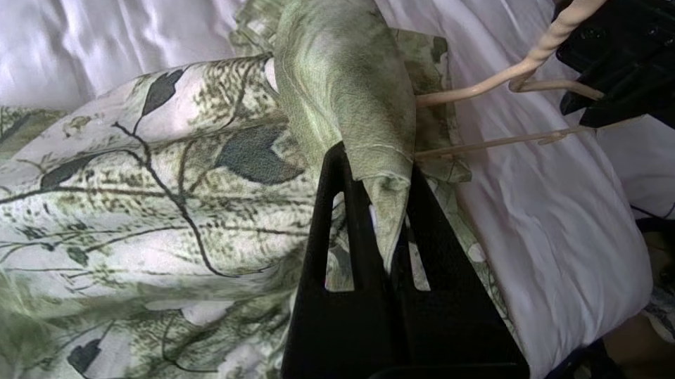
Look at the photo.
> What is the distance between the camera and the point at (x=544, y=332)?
525mm
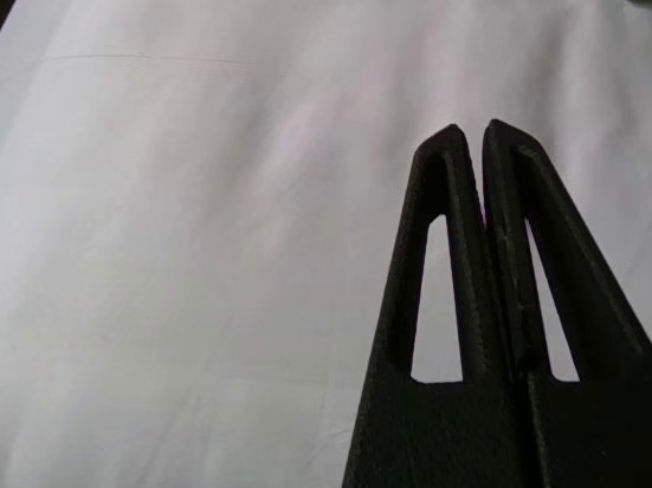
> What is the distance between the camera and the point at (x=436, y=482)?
73mm
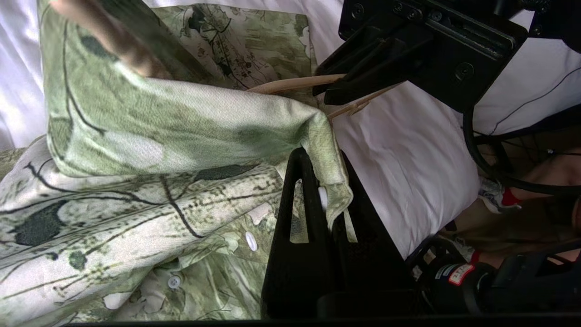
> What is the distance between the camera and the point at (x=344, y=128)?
451mm
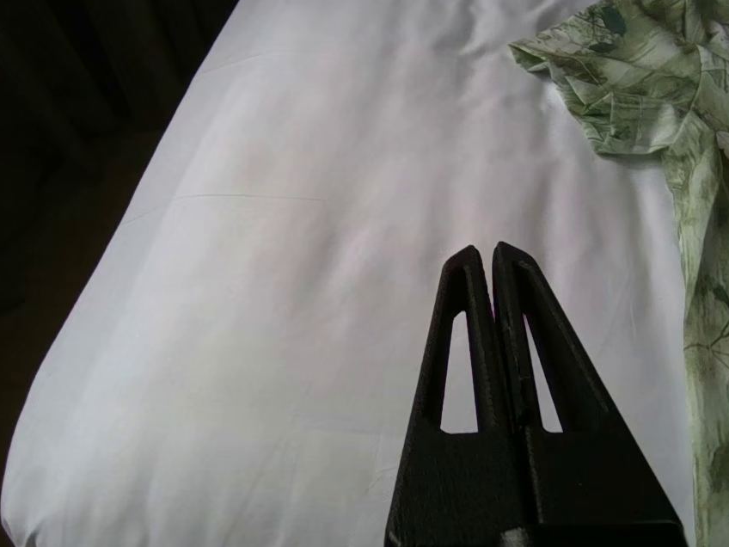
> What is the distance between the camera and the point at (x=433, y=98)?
420mm
